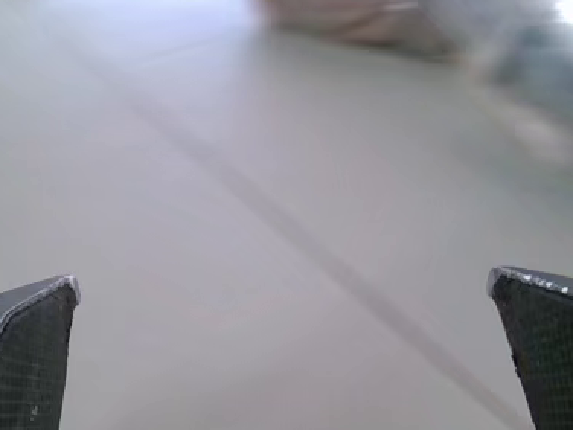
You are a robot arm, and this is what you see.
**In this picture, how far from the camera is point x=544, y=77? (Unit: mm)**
372

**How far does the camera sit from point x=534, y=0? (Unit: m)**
0.393

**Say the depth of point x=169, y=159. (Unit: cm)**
34.9

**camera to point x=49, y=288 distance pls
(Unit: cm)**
8.4

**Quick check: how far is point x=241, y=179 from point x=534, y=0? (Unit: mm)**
212

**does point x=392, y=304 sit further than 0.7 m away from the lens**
Nope

